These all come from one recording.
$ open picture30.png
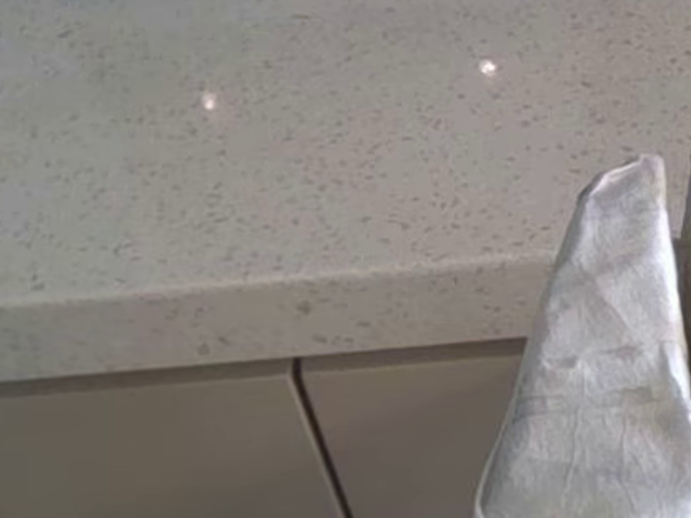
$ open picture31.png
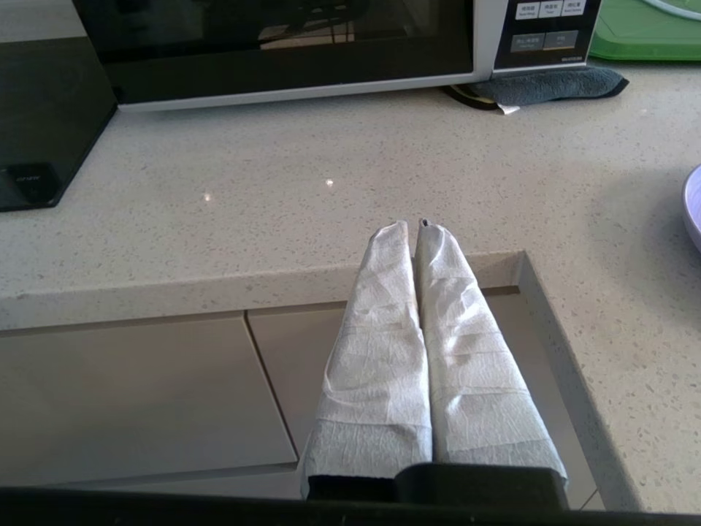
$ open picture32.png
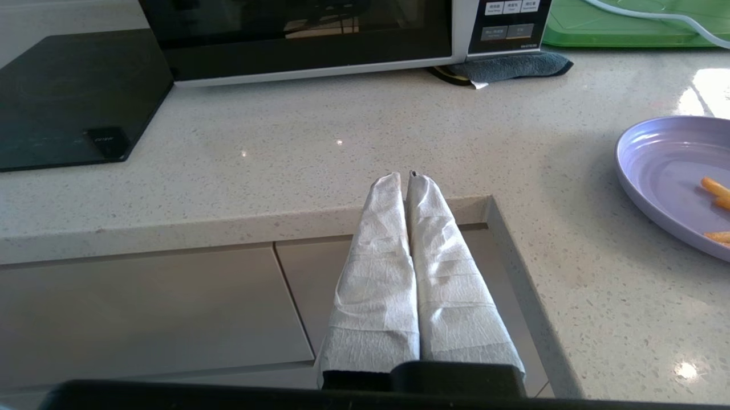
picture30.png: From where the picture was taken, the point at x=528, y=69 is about 16.2 inches away.
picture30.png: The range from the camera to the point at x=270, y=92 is 17.0 inches.
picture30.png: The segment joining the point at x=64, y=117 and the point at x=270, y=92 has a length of 3.1 inches.
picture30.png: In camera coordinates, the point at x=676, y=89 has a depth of 15.2 inches.
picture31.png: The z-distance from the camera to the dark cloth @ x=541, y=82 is 19.0 inches.
